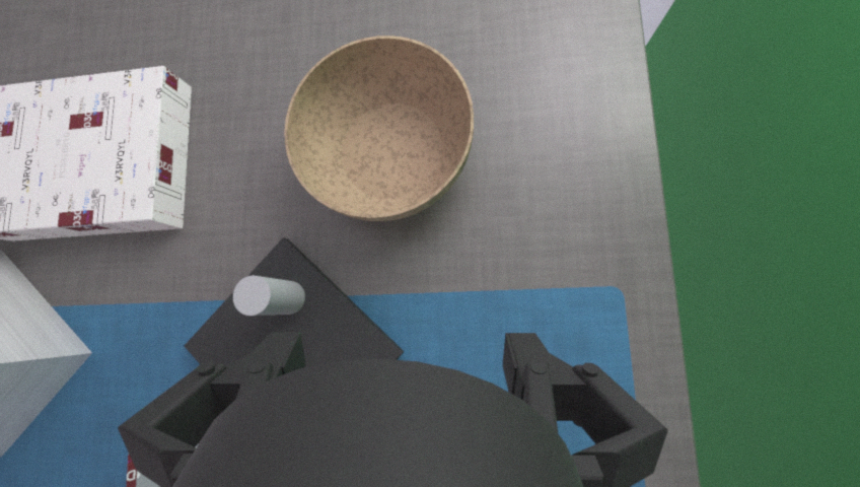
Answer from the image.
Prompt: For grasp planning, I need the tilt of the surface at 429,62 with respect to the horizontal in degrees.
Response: 81

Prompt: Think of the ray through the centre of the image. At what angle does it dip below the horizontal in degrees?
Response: 78

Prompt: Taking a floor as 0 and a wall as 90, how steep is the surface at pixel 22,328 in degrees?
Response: 90

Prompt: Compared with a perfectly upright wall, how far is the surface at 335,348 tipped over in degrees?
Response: 90

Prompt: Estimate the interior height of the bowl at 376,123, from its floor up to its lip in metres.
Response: 0.045

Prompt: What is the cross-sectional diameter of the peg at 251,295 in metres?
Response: 0.024

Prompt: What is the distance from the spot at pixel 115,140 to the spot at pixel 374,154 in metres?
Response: 0.198

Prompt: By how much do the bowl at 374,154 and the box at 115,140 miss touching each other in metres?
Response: 0.111

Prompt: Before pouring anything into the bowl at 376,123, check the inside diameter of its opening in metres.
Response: 0.122

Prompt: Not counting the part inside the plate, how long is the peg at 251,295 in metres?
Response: 0.049

